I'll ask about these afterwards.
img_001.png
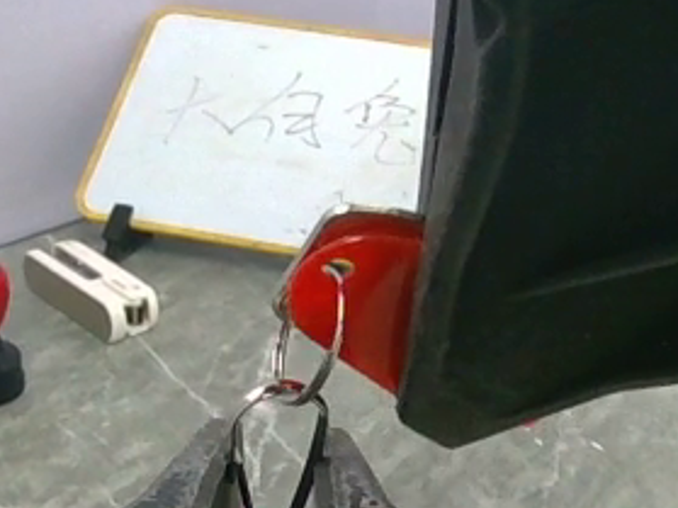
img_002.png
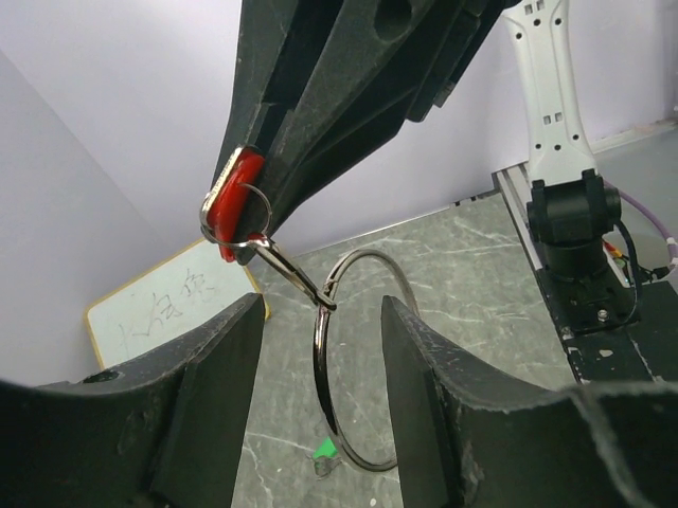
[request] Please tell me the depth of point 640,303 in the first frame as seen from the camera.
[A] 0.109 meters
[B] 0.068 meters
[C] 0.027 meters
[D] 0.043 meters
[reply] [A] 0.109 meters
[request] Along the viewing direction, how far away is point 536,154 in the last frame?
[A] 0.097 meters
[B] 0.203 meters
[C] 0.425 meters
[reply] [C] 0.425 meters
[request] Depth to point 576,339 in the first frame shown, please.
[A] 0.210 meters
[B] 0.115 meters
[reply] [B] 0.115 meters
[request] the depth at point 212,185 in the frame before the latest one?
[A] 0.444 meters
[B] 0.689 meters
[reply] [B] 0.689 meters
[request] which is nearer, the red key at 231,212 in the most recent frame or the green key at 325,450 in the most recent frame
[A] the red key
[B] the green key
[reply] [A] the red key
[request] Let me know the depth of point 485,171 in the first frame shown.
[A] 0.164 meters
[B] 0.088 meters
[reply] [B] 0.088 meters
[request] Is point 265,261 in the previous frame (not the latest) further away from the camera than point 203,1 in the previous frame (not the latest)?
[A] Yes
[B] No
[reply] [B] No
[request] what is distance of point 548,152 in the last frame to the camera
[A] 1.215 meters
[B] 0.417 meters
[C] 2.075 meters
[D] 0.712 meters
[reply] [B] 0.417 meters
